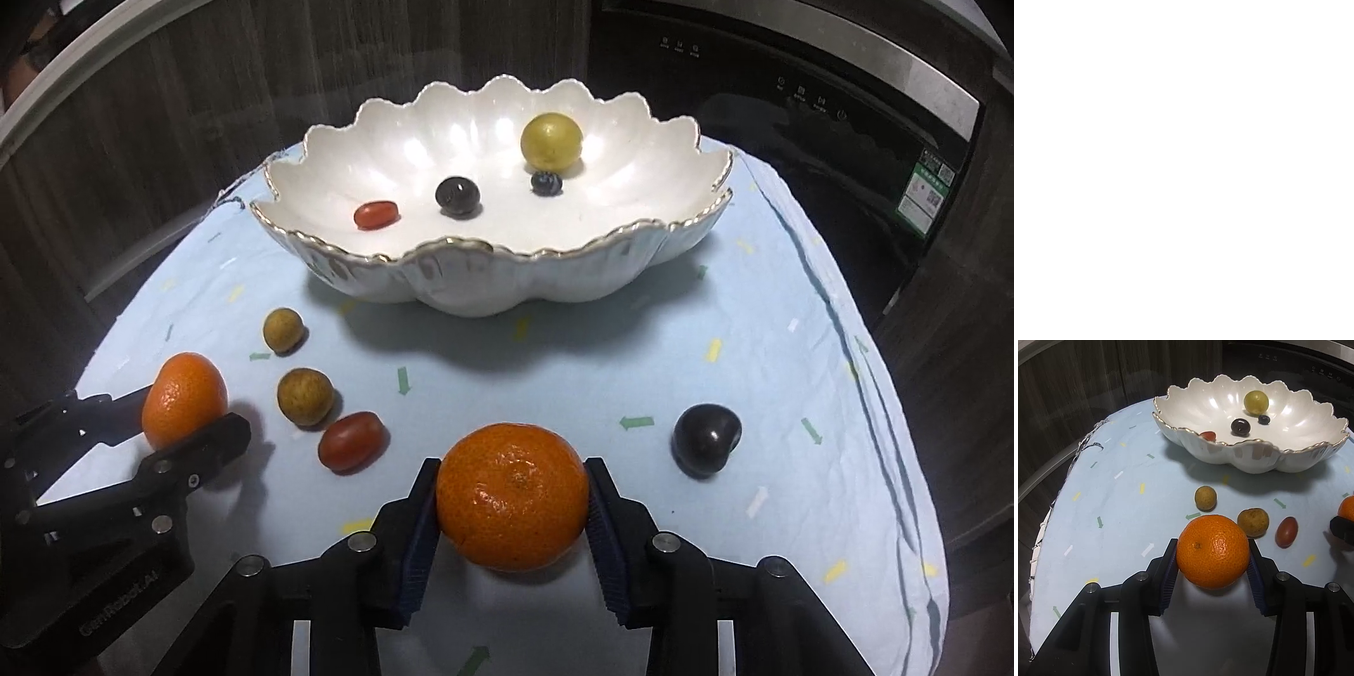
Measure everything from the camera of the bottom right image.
Is the mandarin at (1212, 561) more than 0.95 inches in width?
Yes

Estimate how far from the lens the mandarin at (1212, 561) is. I need it in inches.
3.5

